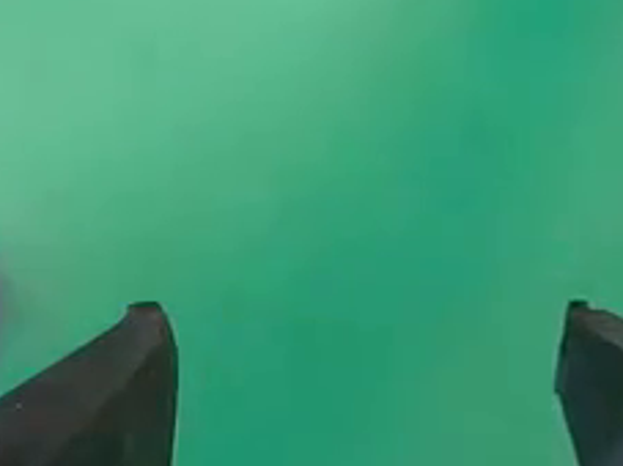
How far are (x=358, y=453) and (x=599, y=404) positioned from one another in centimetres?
14.0

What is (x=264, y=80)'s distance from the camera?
1.034 ft

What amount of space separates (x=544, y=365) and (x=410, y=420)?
4.0 centimetres

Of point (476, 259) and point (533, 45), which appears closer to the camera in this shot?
point (476, 259)

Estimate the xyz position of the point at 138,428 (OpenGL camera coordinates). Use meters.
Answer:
(-0.017, -0.019, -0.087)

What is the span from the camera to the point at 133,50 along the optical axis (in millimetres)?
329

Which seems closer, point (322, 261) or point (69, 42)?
point (322, 261)

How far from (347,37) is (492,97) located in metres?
0.060

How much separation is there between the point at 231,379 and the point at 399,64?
13.5 cm

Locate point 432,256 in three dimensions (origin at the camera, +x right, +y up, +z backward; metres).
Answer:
(0.036, -0.007, -0.266)

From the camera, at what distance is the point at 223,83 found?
315mm

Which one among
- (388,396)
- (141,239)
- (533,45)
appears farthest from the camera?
(533,45)

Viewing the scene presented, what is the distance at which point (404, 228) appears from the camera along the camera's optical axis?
272mm

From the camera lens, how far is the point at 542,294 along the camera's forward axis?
0.256 m

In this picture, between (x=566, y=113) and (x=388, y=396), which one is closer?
(x=388, y=396)

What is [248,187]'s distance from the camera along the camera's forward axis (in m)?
0.286

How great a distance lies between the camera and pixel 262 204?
282 millimetres

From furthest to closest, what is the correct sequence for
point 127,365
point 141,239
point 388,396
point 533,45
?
point 533,45
point 141,239
point 388,396
point 127,365

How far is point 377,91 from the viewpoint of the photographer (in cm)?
30.9

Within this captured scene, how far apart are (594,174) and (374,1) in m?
0.111

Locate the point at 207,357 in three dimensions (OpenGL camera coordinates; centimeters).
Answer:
(-2.9, -3.5, -25.0)

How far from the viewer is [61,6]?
0.348 metres

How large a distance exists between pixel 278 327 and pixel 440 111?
99 millimetres
